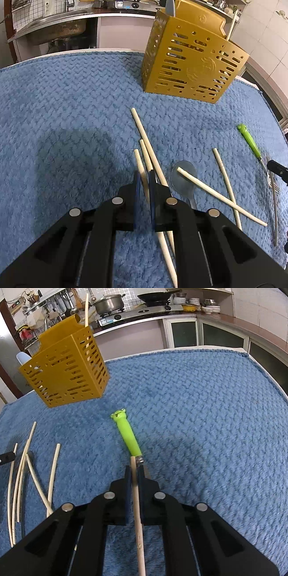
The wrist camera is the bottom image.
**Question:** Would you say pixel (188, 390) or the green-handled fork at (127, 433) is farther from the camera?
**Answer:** pixel (188, 390)

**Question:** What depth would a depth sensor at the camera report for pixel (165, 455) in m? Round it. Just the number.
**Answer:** 0.15

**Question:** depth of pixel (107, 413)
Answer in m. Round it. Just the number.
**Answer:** 0.21

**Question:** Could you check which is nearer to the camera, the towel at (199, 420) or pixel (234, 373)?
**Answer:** towel at (199, 420)

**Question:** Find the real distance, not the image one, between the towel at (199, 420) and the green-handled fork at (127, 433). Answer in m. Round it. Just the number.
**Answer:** 0.10

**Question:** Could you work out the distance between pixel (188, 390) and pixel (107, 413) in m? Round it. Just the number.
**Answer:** 0.14

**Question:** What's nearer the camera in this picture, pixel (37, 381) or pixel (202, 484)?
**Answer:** pixel (202, 484)

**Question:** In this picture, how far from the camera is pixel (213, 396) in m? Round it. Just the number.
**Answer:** 0.19

